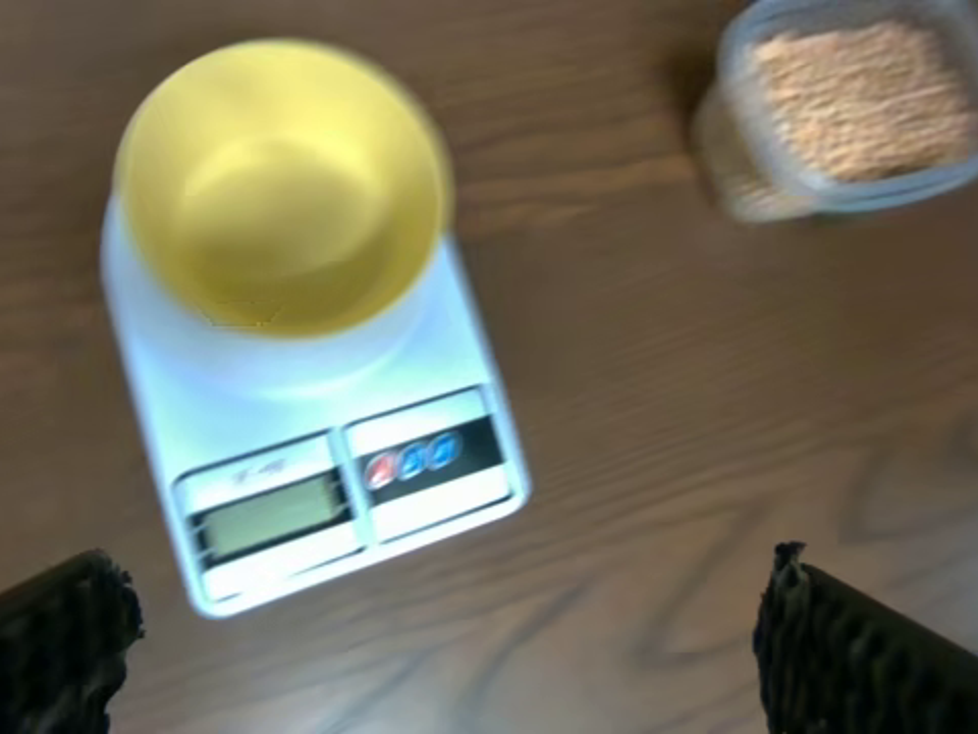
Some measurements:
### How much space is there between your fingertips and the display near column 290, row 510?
20.2 cm away.

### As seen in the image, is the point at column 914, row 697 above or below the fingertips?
The point at column 914, row 697 appears below the fingertips in the image.

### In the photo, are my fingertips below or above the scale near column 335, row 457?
The fingertips appear below the scale near column 335, row 457 in the photo.

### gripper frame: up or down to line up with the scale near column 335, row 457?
In the gripper frame, the vertical direction toward the scale near column 335, row 457 is down.

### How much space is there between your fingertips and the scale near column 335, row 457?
20.1 cm away.

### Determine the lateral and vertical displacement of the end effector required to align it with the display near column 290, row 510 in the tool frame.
Move the gripper 6.9 cm to the left and 10.7 cm down.

